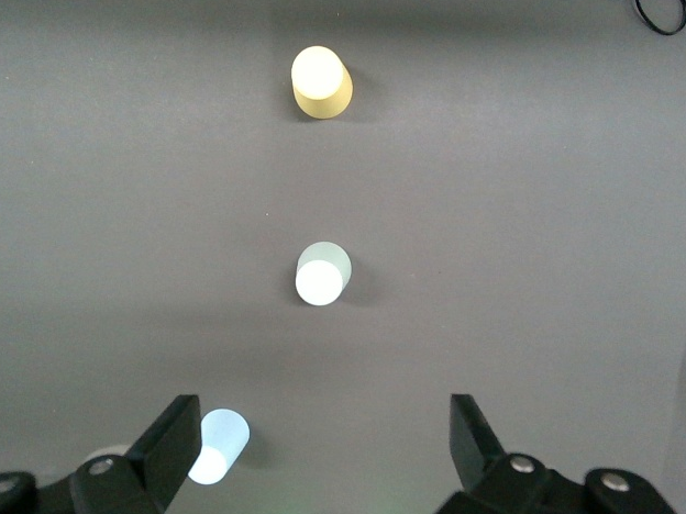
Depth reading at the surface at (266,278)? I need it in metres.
0.594 metres
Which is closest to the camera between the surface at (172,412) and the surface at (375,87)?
The surface at (172,412)
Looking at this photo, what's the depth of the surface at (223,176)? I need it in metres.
0.572 metres
